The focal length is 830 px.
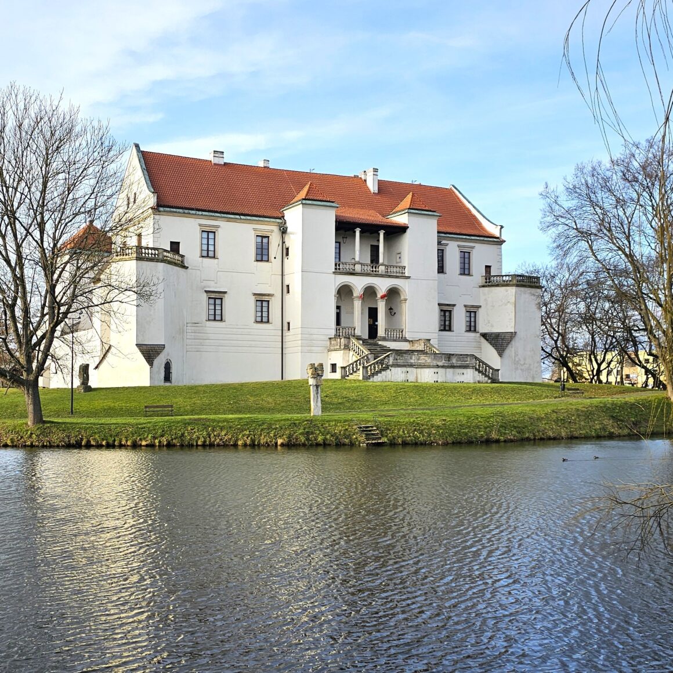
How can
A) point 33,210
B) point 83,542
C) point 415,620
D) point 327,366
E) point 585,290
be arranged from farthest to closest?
point 327,366
point 585,290
point 33,210
point 83,542
point 415,620

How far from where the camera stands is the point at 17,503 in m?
17.9

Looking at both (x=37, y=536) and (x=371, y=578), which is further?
(x=37, y=536)

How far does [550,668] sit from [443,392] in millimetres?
32863

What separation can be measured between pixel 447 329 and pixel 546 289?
60.5 ft

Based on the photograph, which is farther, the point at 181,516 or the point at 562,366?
the point at 562,366

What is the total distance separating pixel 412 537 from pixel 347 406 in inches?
870

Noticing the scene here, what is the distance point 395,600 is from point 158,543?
4931mm

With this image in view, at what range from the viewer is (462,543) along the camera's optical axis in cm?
1427

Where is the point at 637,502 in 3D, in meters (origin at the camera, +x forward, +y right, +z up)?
(15.58, 5.64, -3.11)

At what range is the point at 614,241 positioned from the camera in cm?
3588

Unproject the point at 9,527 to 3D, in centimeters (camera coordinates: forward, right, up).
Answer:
(1552, -609, -356)

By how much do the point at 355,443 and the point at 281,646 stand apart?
2004 cm

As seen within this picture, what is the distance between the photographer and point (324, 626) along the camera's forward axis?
1003 centimetres

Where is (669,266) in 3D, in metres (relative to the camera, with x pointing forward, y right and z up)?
(6.05, 2.42, 0.51)

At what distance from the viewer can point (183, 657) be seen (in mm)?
9008

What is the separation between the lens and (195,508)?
1734cm

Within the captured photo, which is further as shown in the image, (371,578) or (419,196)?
(419,196)

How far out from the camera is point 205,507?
57.1 feet

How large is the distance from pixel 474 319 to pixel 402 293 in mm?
6284

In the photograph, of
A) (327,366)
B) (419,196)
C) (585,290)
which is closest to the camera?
(585,290)

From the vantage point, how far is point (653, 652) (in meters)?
9.15

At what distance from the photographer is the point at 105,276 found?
38.6 meters
